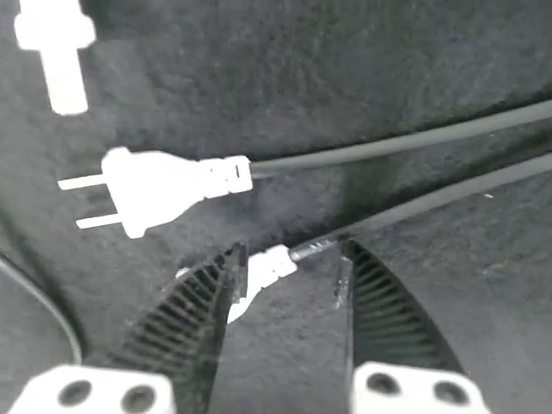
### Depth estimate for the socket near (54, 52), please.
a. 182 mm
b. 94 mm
b.

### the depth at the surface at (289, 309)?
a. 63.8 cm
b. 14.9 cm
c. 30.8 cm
b.

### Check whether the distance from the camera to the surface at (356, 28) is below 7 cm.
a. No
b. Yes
a.

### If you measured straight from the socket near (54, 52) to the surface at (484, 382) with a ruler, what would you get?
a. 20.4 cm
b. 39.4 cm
a.

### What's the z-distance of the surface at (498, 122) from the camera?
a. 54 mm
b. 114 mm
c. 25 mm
b.

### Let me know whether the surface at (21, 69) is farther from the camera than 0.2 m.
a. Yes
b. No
b.

